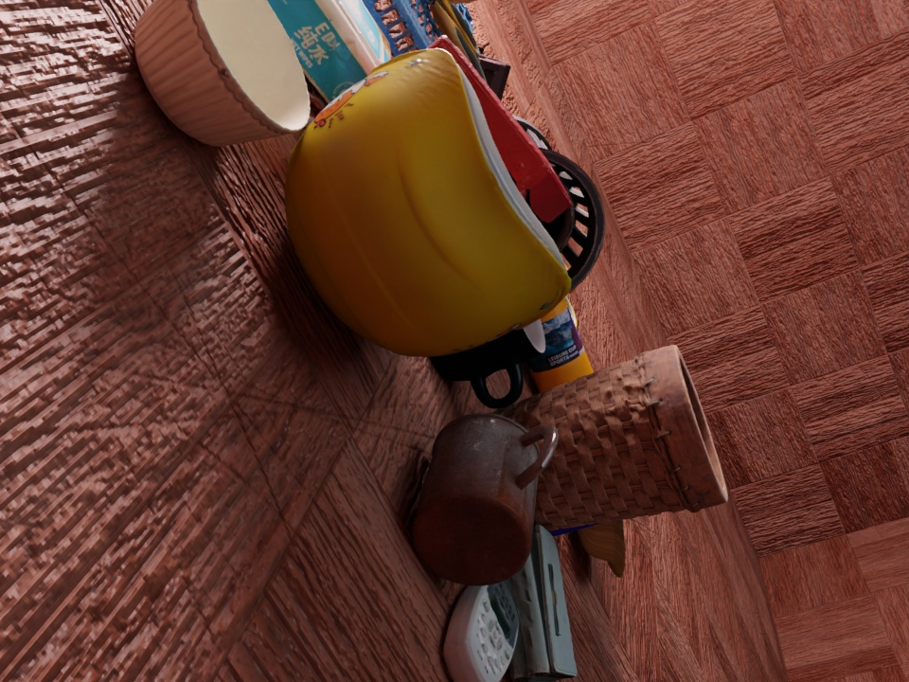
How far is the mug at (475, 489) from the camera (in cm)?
66.1
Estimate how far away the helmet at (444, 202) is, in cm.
61.9
